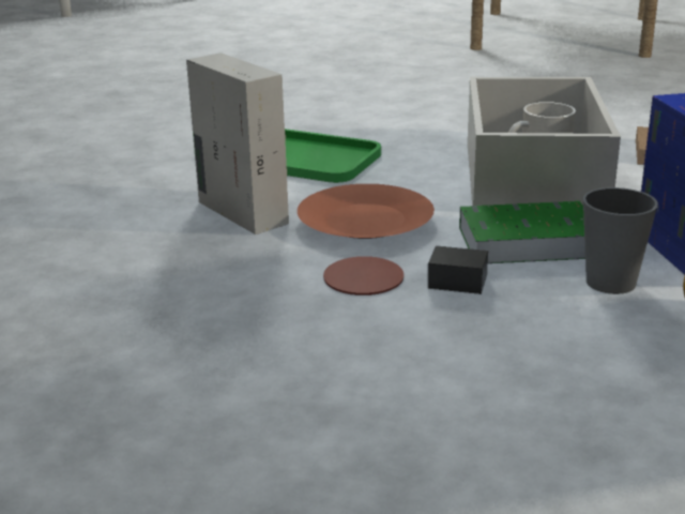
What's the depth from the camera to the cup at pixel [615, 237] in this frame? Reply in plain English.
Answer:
I'd say 117 cm.
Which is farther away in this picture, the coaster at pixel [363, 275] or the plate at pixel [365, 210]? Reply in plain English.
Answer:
I'd go with the plate.
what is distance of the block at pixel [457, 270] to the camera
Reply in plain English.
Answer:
The camera is 121 cm from the block at pixel [457, 270].
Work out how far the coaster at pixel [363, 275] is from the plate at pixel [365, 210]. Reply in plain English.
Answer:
Somewhere around 21 cm.
